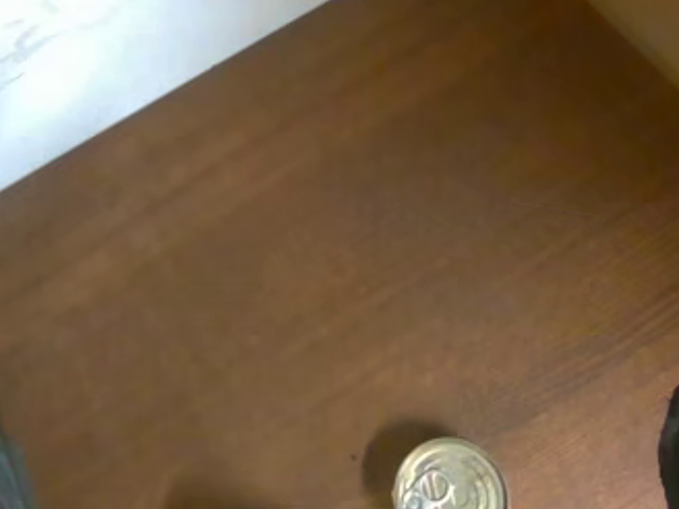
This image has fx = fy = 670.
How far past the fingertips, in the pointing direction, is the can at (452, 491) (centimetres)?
24.5 cm

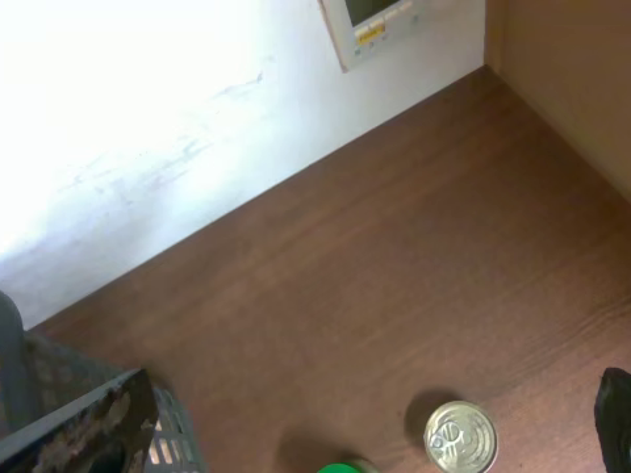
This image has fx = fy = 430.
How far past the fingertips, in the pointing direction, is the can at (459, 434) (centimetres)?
24.7 cm

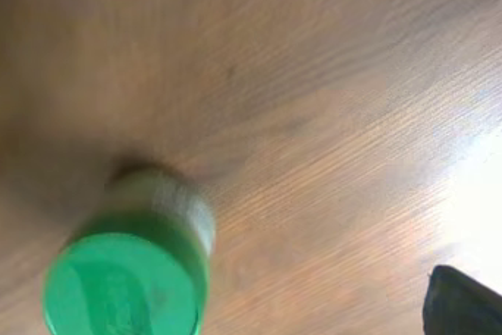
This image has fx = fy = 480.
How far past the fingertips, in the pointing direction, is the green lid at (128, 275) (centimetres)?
7.3 cm

